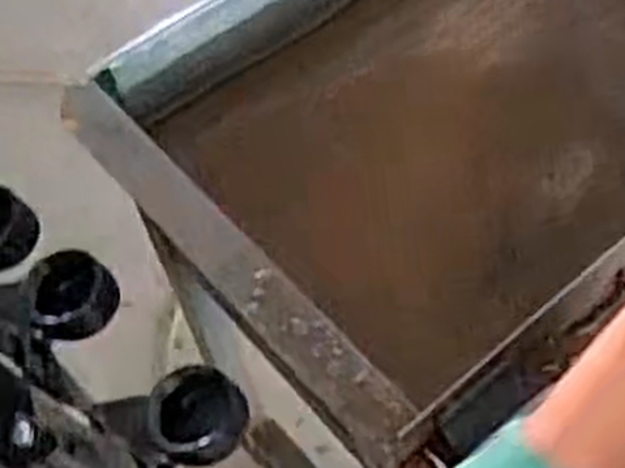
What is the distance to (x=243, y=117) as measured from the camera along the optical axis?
1.009 m

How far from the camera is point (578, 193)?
88.0cm

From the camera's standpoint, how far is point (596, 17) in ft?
3.427

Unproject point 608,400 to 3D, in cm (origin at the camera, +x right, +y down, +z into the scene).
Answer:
(11.7, 6.6, 40.5)

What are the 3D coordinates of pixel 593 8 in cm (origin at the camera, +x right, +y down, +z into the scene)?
(28.9, -23.3, 104.3)

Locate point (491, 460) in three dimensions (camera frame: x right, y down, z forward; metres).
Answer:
(0.071, 0.089, 0.413)

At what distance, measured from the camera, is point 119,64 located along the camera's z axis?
2.910 feet

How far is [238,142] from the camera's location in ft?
3.348

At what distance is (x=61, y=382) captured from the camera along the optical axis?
2.291 ft

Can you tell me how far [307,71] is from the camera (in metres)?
1.008

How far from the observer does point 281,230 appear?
42.31 inches

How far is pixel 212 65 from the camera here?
3.151ft
